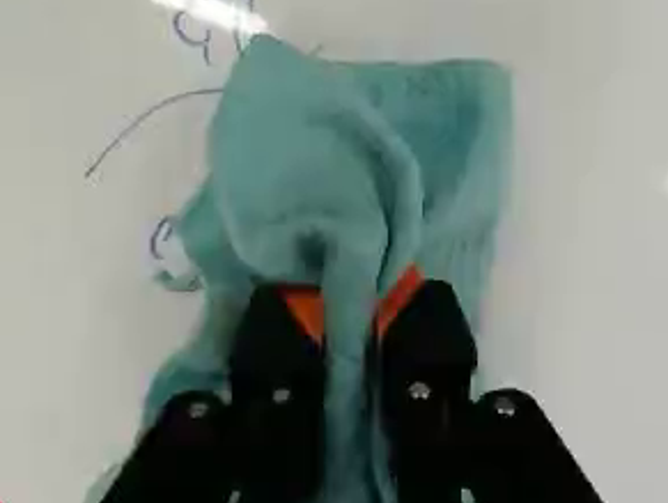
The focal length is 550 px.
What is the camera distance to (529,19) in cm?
25.0

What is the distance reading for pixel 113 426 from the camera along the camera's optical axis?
0.24 metres

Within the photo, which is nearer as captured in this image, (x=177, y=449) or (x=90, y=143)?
(x=177, y=449)

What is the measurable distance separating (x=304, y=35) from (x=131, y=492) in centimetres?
20.6

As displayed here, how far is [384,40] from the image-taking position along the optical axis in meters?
0.25

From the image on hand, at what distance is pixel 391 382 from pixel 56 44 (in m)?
0.23

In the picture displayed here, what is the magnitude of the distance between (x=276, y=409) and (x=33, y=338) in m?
0.16

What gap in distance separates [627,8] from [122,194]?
25.5cm

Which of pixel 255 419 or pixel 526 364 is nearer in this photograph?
pixel 255 419

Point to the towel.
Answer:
[306,164]

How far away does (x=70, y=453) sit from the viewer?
0.24 meters

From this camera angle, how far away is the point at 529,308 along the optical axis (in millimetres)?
241

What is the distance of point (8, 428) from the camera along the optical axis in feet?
0.79

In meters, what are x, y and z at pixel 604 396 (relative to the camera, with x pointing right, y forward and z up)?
(0.113, 0.238, -0.059)

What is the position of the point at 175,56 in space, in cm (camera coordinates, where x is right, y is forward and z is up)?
(-7.6, 25.2, 9.4)

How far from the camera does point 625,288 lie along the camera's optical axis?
0.24 meters

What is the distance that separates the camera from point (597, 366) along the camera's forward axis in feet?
0.78
